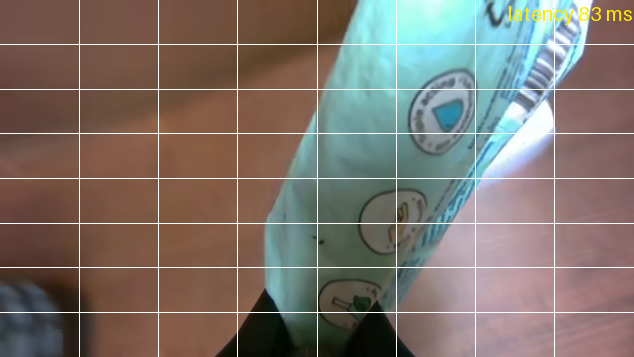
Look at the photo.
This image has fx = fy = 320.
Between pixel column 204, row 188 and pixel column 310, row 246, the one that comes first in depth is pixel column 310, row 246.
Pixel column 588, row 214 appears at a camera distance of 23.9 cm.
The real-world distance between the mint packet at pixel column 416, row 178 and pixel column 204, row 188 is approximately 31.0 cm.
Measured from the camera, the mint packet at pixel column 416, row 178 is 5.5 cm away.
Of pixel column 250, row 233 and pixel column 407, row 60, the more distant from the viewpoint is pixel column 250, row 233.
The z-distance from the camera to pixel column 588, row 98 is 25.5 cm.
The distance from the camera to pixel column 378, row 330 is 6.3 cm.
